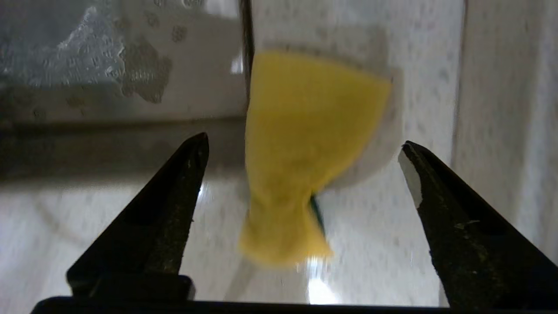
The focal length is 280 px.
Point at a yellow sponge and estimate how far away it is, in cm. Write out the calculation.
Location: (301, 109)
Edge pixels: (301, 262), (323, 58)
Size in the image = √((323 − 301)² + (262 − 58)²) = 205 px
True size ≈ 9.6 cm
Depth = focal length × true size ÷ size in the image = 280 × 9.6 ÷ 205 = 13.1 cm
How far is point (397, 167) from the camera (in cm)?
13.8
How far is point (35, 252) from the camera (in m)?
0.15
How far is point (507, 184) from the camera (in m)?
0.11
